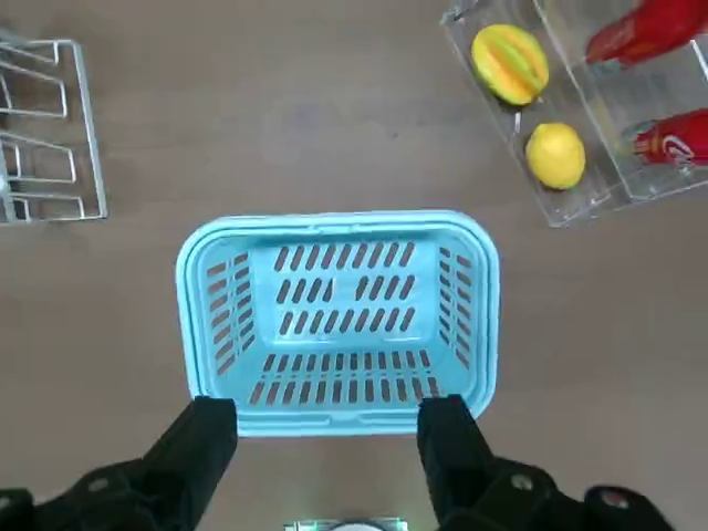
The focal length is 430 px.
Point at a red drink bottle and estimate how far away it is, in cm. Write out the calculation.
Location: (672, 143)
Edges: (670, 117), (670, 163)
Size in pixels = 163 − 117 = 46 px
Real size ≈ 4.5 cm
Distance = focal length × real size / size in pixels = 430 × 4.5 / 46 = 42.1 cm
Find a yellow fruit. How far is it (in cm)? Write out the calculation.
Location: (555, 154)
Edges: (555, 123), (555, 189)
Size in pixels = 189 − 123 = 66 px
Real size ≈ 8.1 cm
Distance = focal length × real size / size in pixels = 430 × 8.1 / 66 = 52.8 cm
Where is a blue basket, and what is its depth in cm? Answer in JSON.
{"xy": [337, 314], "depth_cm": 61.6}
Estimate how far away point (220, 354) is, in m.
0.490
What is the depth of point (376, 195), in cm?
58.6
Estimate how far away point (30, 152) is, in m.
0.583
